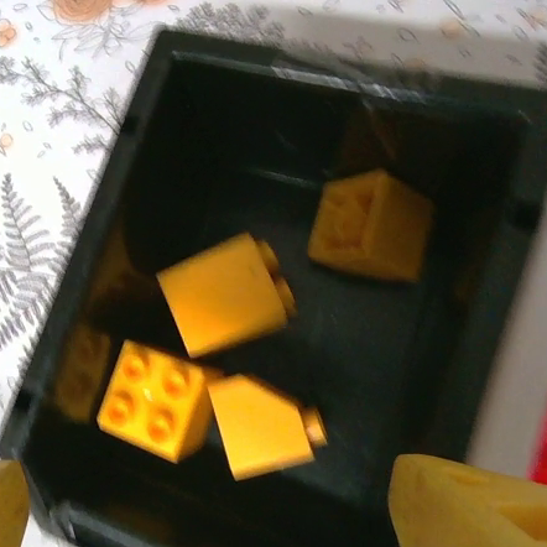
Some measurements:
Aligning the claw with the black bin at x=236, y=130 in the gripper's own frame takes 1 centimetre right and 5 centimetres up.
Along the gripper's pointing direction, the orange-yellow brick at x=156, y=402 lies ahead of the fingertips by 7 centimetres.
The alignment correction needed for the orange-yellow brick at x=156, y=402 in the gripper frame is 2 centimetres left and 3 centimetres down.
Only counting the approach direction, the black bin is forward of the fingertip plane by 12 centimetres.
